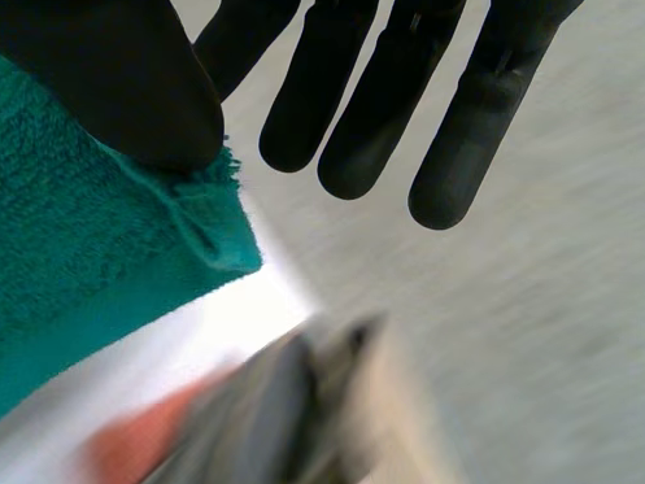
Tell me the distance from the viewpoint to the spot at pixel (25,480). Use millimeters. approx. 280 mm
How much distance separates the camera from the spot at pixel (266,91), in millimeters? approx. 581 mm
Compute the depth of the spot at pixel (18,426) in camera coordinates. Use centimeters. approx. 29.1 cm
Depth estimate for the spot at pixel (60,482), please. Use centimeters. approx. 29.6 cm
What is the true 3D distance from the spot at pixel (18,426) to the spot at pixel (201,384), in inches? approx. 6.6 in
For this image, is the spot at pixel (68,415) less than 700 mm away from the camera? yes
